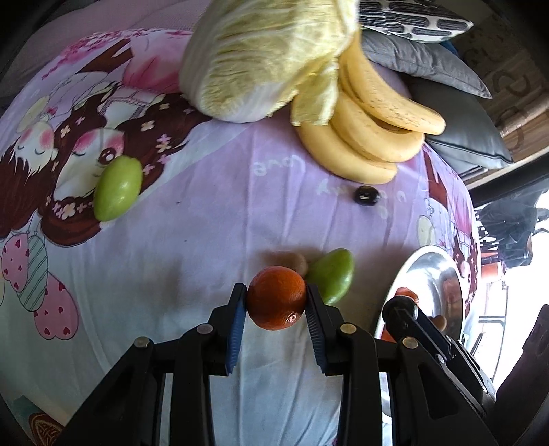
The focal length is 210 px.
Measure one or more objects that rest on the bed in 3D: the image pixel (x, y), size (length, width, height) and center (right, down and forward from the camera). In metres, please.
1. green fruit: [119, 185], [0.048, 0.034, 0.029], [-0.116, -0.025, 0.127] m
2. dark round fruit: [364, 195], [0.022, 0.019, 0.018], [0.097, -0.030, 0.208] m

